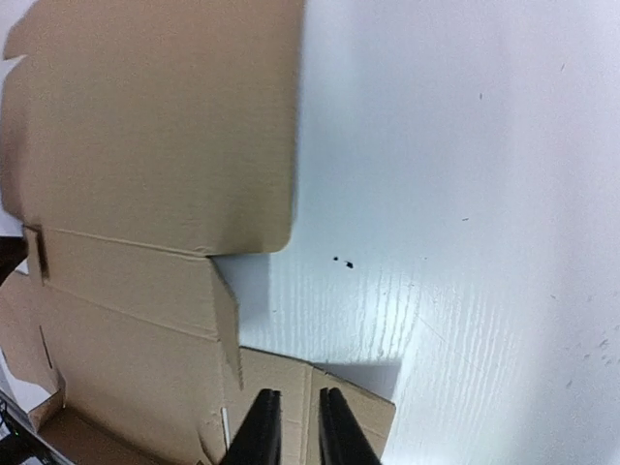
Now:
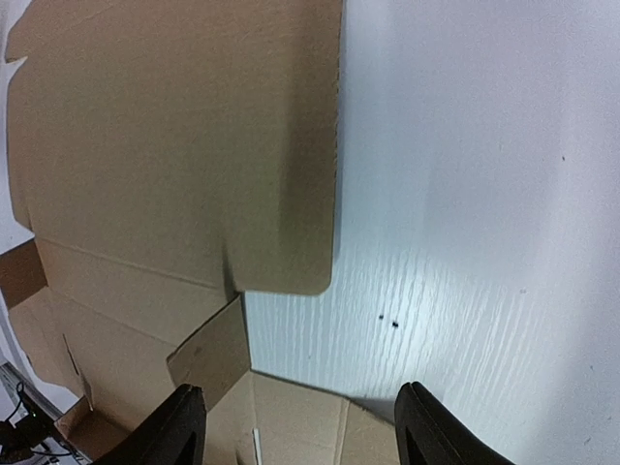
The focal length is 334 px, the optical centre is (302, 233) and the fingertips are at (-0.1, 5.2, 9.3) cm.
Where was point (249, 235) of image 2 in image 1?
[223, 202]
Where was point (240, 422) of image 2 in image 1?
[208, 401]
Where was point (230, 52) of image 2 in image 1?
[215, 51]
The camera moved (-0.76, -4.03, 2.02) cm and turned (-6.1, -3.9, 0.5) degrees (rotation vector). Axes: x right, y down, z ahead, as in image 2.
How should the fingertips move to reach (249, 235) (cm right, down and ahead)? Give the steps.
In image 1: (223, 202)
Lens distortion: small
With the camera's turn undone = (223, 202) rotated by (6.1, 3.9, -0.5) degrees = (245, 167)
Shift in y = 167 - 235 = -68 px
Pixels from centre = 167 - 233 = -66 px
Depth = (focal length * move down - pixels from centre * move ahead) / shift = (334 * (-4.03) - (-66) * 2.02) / (-68) = (-1346.02 - (-133.32)) / (-68) = -1212.7 / (-68) = 17.8 cm
Right of the camera = (x - centre x) * depth / focal length = (249 - 302) * 17.8 / 334 = -2.8 cm
Down from the camera = (y - centre y) * depth / focal length = (235 - 233) * 17.8 / 334 = 0.1 cm
Offset = (right, down, depth) - fingertips = (-2.8, 0.1, 17.8) - (-0.1, 5.2, 9.3) = (-2.7, -5.1, 8.5) cm
Is that point where the fingertips would close? no
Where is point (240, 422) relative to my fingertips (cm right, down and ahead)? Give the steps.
In image 1: (208, 401)
Lens distortion: too large to triangulate
Estimated depth ~ 22.2 cm
Right of the camera ~ -4.7 cm
Down from the camera ~ 14.4 cm
Offset = (right, down, depth) - fingertips = (-4.7, 14.4, 22.2) - (-0.1, 5.2, 9.3) = (-4.6, 9.2, 12.9) cm
Is that point where the fingertips would close? no
